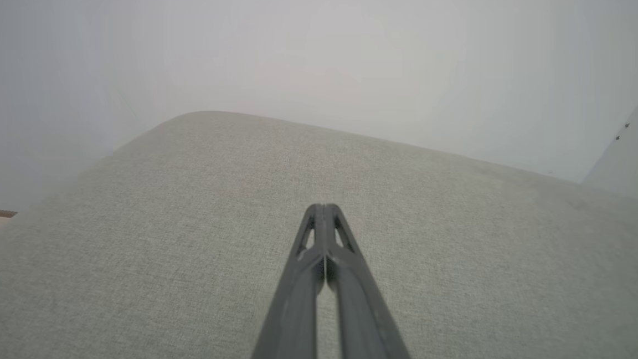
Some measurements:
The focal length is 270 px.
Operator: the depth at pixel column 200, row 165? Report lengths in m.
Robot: 0.365
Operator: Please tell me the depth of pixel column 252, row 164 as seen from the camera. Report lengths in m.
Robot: 0.377
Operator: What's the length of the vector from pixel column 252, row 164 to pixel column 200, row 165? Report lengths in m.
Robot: 0.068
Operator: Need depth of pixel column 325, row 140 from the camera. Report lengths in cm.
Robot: 47.9
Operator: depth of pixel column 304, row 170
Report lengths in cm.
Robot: 37.8
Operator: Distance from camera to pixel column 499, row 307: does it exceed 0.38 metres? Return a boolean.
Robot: False
